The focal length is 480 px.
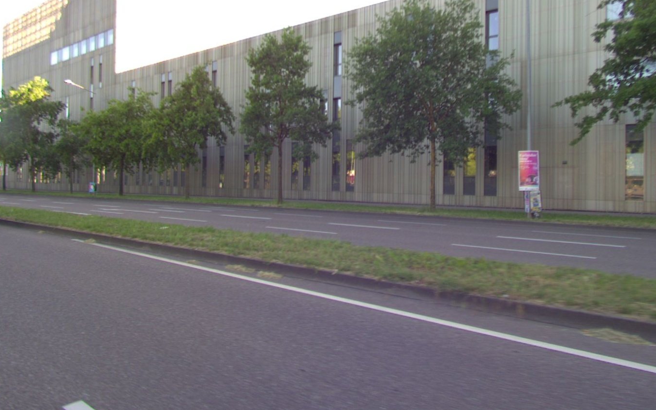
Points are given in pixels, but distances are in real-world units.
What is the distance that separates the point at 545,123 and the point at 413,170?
27.8ft

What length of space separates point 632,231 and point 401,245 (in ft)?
35.2

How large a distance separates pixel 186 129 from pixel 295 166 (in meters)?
8.80

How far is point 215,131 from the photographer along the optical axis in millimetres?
39006

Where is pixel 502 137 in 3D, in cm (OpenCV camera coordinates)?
(817, -309, 2232)

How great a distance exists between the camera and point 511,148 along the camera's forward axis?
2686 centimetres

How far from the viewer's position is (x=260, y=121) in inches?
1141

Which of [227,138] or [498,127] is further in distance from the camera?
[227,138]

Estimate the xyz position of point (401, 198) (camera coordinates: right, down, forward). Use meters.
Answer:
(4.86, -0.42, 31.63)

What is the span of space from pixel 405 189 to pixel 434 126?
9.42m

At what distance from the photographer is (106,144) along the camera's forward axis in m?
39.2

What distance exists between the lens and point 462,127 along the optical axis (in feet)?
71.5

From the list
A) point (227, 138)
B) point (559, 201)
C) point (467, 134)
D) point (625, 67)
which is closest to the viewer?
point (625, 67)

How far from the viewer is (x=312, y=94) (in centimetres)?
2910

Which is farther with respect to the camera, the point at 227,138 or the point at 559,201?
the point at 227,138

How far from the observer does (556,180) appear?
2545 cm

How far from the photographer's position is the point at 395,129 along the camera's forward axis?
22384 millimetres

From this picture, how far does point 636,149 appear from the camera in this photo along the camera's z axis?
23.2 metres

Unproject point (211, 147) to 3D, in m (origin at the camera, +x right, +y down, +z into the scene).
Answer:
(-10.86, -5.22, 44.83)

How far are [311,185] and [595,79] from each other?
70.6ft

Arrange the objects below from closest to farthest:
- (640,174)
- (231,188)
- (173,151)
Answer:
(640,174) → (173,151) → (231,188)

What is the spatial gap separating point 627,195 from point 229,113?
27.0 meters
